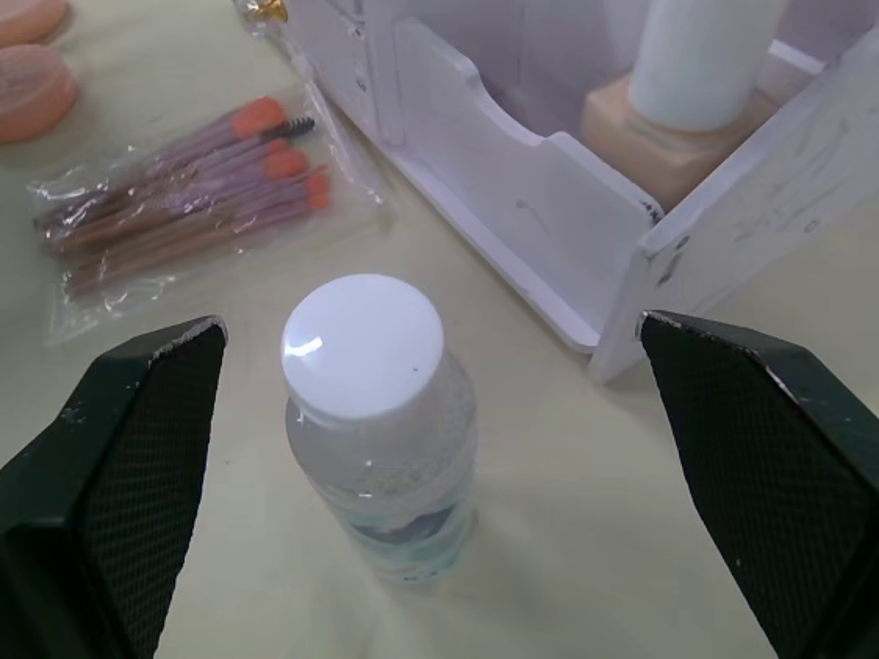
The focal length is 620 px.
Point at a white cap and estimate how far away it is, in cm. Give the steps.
Pixel: (363, 345)
Edges: (284, 364), (443, 332)
Size in the image = sqrt((443 - 284)^2 + (364 - 332)^2) = 162 px
True size ≈ 2.2 cm
Distance = focal length * true size / size in the image = 620 * 2.2 / 162 = 8.4 cm
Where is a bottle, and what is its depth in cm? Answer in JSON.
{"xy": [380, 417], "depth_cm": 7.8}
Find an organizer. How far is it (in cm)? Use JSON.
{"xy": [438, 68], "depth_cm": 17.1}
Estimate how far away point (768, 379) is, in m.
0.069
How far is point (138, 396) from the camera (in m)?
0.068
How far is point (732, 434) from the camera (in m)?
0.076
